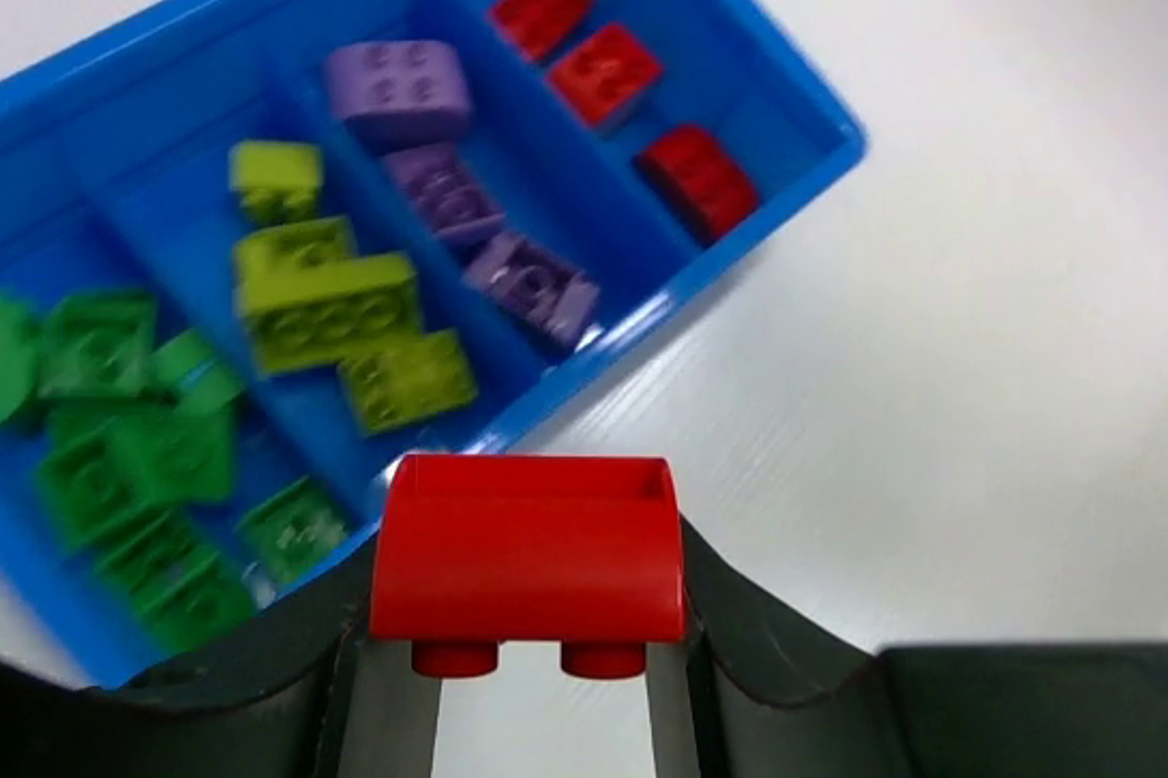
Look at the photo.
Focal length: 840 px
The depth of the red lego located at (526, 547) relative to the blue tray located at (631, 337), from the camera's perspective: closer.
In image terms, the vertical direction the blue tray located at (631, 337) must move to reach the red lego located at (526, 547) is down.
